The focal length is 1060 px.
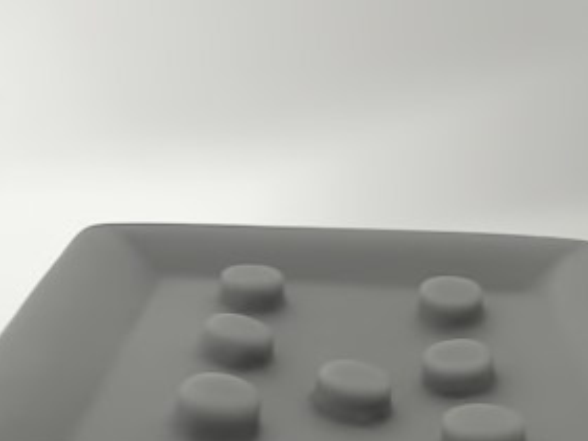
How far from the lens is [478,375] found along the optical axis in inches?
3.24

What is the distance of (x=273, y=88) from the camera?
0.734 feet

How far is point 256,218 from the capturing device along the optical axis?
231 millimetres

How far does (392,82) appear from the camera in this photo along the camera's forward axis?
0.222 metres

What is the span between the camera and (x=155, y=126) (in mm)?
228

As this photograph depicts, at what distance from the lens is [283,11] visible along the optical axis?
8.64 inches

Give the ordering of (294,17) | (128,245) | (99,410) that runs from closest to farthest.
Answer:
(99,410) → (128,245) → (294,17)

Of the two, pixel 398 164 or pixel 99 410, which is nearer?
pixel 99 410

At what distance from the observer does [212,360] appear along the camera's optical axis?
0.280ft

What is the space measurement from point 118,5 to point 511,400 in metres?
0.161

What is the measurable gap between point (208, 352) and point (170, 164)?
0.147 m

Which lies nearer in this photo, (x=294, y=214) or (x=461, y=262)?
(x=461, y=262)

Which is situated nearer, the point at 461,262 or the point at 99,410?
the point at 99,410

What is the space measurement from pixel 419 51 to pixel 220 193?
0.052 meters

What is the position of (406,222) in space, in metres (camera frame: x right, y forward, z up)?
(0.025, 0.229, 0.000)

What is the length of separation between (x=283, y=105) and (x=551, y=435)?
0.155 m

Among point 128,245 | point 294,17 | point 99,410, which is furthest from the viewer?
point 294,17

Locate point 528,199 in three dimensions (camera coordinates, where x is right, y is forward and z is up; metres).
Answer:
(0.050, 0.226, 0.005)

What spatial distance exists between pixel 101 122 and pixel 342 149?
0.051 m

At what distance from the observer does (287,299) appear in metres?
0.097

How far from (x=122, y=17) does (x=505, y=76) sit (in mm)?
80

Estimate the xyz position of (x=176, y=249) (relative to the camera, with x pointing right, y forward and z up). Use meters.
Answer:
(-0.011, 0.103, -0.003)

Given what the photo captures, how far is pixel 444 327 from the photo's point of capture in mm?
93
